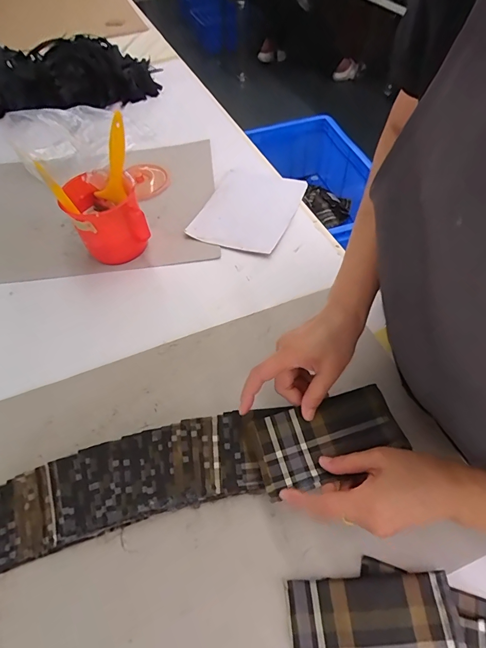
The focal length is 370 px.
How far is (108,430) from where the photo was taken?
46.0 centimetres

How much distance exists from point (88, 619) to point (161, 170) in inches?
28.94

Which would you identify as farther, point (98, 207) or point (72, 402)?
point (98, 207)

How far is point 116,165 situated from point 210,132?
1.169 feet

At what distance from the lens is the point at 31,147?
780mm

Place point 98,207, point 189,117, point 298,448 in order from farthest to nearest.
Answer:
point 189,117 > point 98,207 > point 298,448

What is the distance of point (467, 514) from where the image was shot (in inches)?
11.65

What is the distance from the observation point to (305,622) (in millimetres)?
342

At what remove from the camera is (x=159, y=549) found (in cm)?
38.4

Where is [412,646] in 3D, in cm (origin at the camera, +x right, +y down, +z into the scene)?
(15.0, 28.5, 32.7)

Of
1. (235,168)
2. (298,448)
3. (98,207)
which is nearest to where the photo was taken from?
(298,448)

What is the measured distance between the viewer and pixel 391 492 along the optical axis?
1.024 ft

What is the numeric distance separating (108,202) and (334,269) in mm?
383

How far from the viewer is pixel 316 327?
38.3cm

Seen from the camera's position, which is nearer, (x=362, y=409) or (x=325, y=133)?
(x=362, y=409)

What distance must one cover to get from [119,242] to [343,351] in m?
0.390

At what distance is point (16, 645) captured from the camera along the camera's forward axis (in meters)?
0.346

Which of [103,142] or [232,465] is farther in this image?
[103,142]

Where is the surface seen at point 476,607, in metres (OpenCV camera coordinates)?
(0.214, 0.259, 0.337)

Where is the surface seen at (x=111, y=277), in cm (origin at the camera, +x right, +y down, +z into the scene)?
(-22.1, -7.8, 62.2)

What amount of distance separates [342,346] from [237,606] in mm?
268

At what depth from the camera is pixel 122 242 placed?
0.581 metres

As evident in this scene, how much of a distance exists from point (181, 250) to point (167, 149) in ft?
1.055
